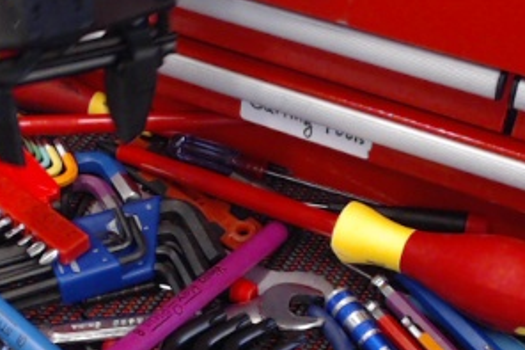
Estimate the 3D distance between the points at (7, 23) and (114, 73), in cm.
5.8
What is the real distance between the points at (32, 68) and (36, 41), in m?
0.020
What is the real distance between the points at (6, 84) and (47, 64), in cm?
2.0
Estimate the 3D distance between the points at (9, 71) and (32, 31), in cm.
2.6
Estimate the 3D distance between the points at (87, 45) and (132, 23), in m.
0.020
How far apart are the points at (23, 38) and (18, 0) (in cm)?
1.5
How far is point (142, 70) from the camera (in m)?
0.445
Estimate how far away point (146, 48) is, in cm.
44.0
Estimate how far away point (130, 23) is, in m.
0.442
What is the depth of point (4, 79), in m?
0.429
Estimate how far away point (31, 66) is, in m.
0.434
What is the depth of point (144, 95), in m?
0.457
